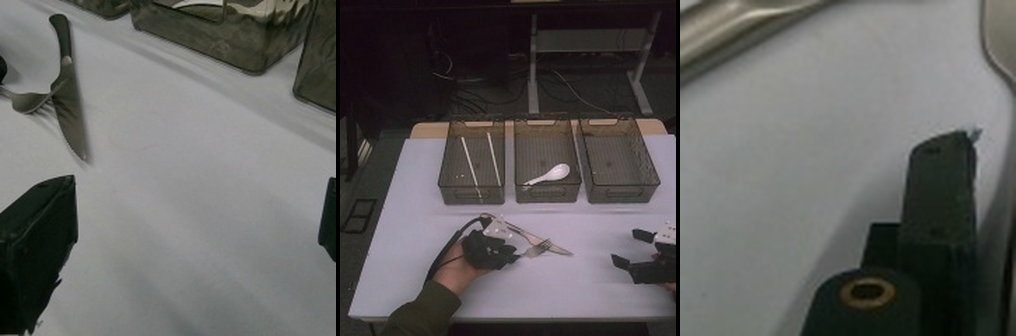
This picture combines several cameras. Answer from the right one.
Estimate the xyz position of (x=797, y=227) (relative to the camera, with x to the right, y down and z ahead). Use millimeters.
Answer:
(-8, 10, 114)

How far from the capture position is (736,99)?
124mm

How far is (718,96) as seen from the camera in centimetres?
12.4

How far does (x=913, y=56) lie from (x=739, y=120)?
0.110ft

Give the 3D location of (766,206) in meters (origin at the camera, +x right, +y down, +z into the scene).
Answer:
(-0.013, 0.006, 0.116)

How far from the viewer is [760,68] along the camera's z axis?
12.5cm

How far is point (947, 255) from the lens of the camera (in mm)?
72

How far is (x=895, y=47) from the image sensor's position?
0.12 metres

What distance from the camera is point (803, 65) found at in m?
0.12

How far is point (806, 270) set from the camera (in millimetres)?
112

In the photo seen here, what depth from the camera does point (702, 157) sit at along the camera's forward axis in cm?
12.0

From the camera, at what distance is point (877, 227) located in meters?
0.09

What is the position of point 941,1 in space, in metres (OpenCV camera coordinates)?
(0.018, -0.032, 0.126)

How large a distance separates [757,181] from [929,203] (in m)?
0.04
